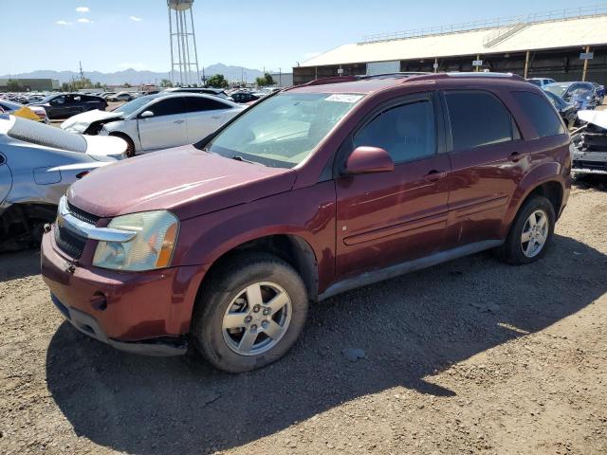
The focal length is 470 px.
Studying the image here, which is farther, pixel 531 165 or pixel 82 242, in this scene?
pixel 531 165

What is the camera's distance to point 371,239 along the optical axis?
11.1ft

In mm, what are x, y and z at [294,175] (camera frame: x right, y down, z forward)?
(-58, -332, 3025)

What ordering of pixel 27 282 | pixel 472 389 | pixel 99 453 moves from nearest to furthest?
pixel 99 453
pixel 472 389
pixel 27 282

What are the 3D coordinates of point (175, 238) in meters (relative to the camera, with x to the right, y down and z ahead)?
(-0.71, 0.06, 2.61)

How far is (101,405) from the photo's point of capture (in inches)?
108

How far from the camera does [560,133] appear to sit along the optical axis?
4730 millimetres

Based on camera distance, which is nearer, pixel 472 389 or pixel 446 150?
pixel 472 389

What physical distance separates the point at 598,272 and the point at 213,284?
3894 millimetres

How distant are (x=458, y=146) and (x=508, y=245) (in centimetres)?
135

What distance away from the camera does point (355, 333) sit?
3.53 metres

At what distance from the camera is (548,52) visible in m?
49.2

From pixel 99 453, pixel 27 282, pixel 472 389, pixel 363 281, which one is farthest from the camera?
pixel 27 282

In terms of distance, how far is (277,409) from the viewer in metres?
2.71

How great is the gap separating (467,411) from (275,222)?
5.13 feet

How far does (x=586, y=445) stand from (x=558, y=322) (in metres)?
1.37

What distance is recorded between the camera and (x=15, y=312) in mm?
3793

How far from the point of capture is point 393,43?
6706cm

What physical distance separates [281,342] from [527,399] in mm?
1537

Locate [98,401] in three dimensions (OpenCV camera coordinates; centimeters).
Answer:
(-121, 102, 277)

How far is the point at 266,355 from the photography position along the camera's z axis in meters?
3.05

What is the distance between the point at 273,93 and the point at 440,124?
5.28ft

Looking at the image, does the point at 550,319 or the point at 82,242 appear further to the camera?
the point at 550,319
